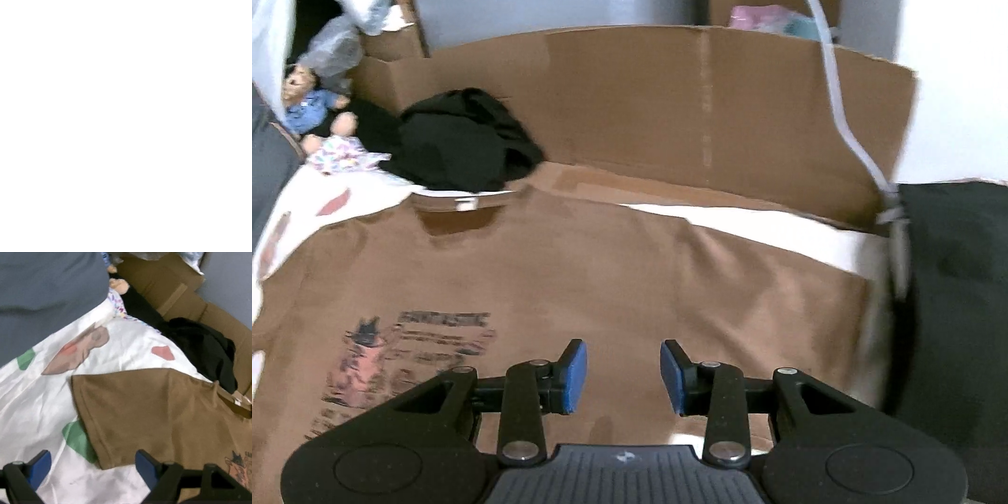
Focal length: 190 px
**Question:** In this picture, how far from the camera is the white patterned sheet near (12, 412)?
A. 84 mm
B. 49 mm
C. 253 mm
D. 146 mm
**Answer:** C.

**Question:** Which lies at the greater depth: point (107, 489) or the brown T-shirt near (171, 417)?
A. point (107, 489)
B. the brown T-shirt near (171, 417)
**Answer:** B.

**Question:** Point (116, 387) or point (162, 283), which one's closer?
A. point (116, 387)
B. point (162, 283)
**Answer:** A.

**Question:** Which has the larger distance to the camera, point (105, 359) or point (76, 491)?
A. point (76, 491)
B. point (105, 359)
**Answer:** B.

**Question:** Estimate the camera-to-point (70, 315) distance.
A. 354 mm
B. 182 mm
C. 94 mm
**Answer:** A.

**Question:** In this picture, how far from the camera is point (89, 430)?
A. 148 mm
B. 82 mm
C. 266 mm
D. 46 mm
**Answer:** C.

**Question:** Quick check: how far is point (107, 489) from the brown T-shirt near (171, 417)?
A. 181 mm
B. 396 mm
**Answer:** A.

